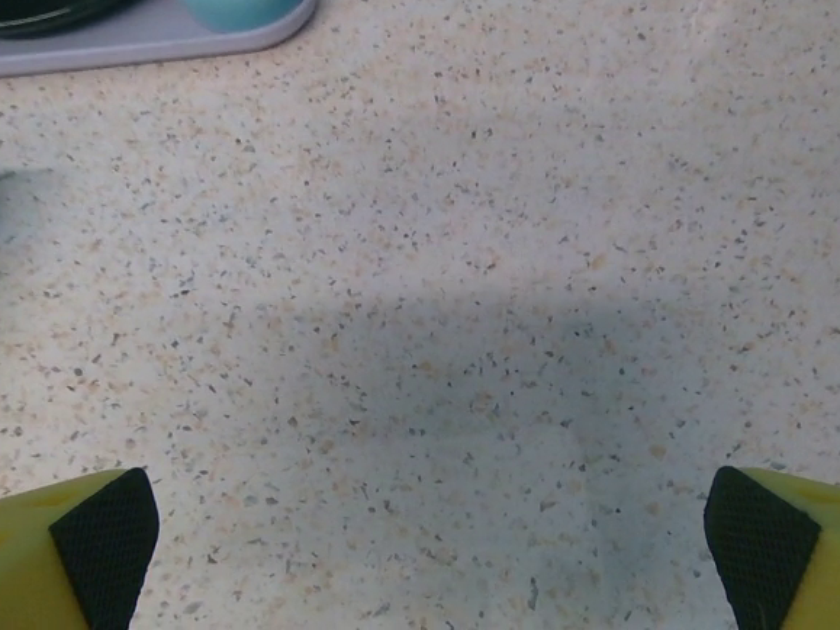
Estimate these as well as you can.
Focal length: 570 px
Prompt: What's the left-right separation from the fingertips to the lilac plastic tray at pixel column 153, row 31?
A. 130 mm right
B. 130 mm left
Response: B

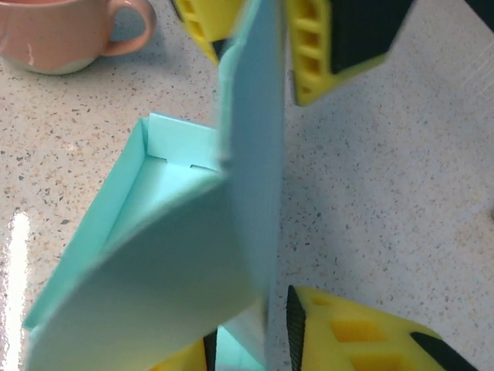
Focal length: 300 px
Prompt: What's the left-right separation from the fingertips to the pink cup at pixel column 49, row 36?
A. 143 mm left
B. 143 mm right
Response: A

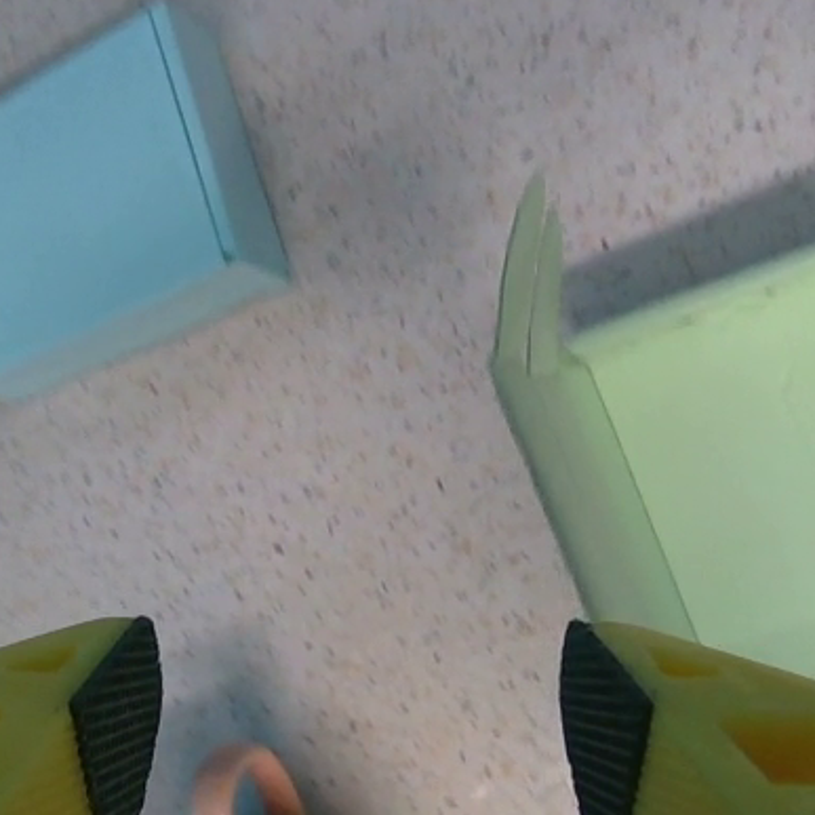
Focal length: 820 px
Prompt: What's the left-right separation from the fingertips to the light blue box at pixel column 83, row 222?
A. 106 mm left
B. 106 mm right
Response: A

